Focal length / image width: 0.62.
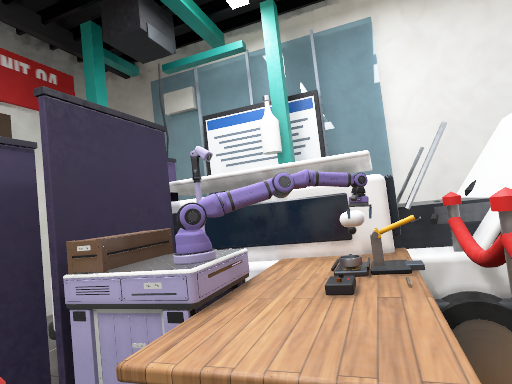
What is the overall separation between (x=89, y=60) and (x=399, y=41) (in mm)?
4075

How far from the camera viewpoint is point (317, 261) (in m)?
2.07

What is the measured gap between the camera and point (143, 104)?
574.8 centimetres

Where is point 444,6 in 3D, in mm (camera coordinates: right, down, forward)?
(2390, -2352, 4117)

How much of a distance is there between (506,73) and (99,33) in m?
5.16

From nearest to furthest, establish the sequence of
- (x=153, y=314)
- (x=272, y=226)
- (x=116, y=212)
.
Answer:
(x=153, y=314) → (x=116, y=212) → (x=272, y=226)

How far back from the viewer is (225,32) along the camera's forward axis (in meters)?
5.05

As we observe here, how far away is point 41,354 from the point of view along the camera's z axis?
1.97m

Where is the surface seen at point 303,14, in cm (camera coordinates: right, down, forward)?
(69.6, -260.1, 475.7)

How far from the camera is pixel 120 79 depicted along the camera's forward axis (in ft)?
19.48

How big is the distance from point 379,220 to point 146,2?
364.9 cm

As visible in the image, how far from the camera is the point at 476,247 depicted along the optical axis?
5.170 ft

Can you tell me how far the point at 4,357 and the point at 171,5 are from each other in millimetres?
3834

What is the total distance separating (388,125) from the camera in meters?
4.33

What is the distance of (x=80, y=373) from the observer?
141.9 centimetres

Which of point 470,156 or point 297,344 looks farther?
point 470,156

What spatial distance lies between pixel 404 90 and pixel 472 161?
1223 millimetres

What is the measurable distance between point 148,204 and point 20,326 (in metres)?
1.00

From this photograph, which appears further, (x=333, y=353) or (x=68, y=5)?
(x=68, y=5)

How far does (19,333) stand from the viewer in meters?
1.86

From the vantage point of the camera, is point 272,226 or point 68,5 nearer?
point 272,226

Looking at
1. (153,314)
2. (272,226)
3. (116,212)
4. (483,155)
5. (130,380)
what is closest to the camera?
(130,380)

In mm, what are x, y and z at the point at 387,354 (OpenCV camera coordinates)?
(304, 376, 751)
